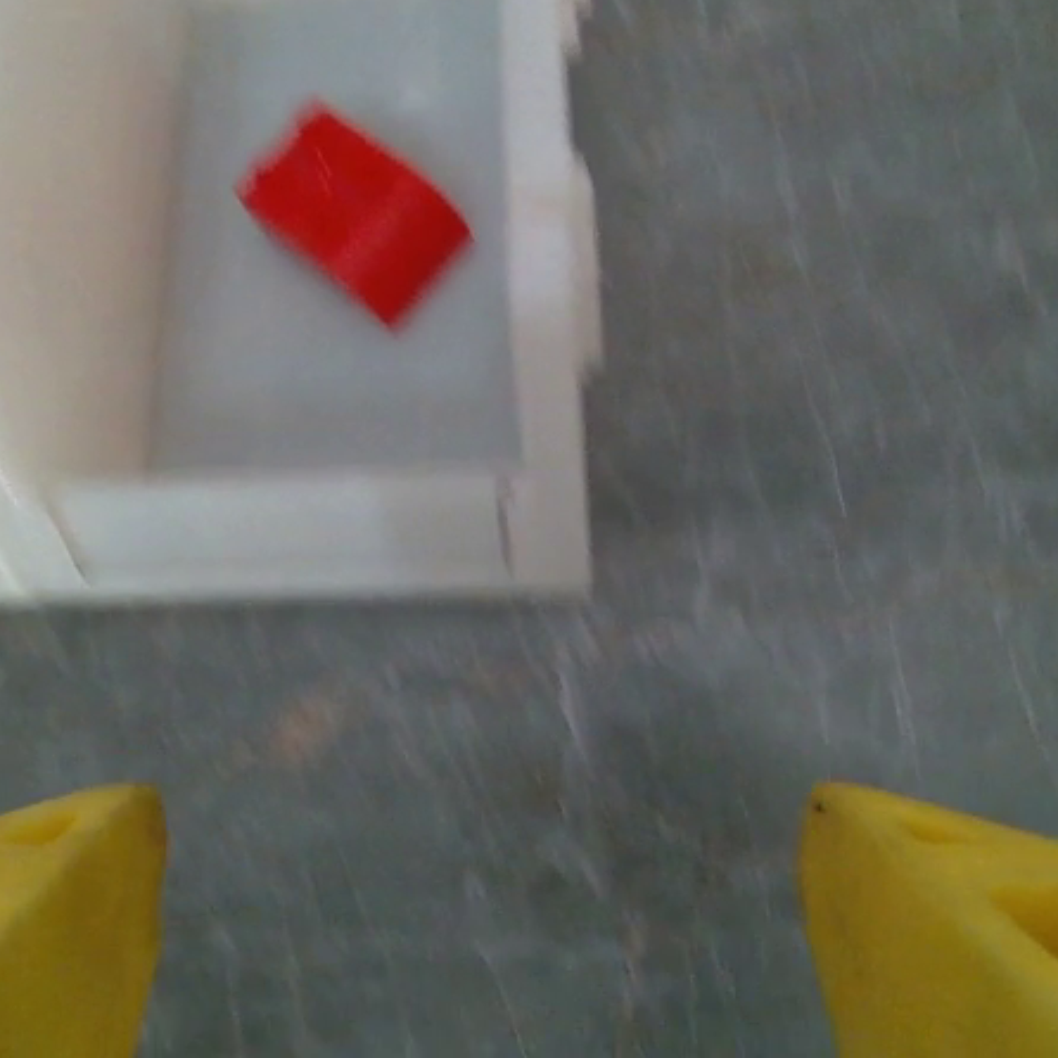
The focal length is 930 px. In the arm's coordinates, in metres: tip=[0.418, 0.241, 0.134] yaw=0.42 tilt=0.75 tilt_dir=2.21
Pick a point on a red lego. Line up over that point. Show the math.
Red lego: pixel (354, 214)
Spot straight below the gripper: (586, 784)
Error right in the picture: about -0.048 m
Error up in the picture: about 0.129 m
Picture right, in the arm's axes = (cos(yaw), sin(yaw)) = (cos(0.42), sin(0.42)) = (0.913, 0.408)
Picture up, in the arm's axes = (-sin(yaw), cos(yaw)) = (-0.408, 0.913)
Move = error right * picture right + error up * picture up = -0.048 * (0.913, 0.408) + 0.129 * (-0.408, 0.913) = (-0.096, 0.098) m
New position = tip + move = (0.418, 0.241) + (-0.096, 0.098) = (0.322, 0.339) m
Length of the move = sqrt((-0.096)^2 + 0.098^2) = 0.137 m
Lined up before the move (within 0.02 m)? 0.137 >= 0.02, so no
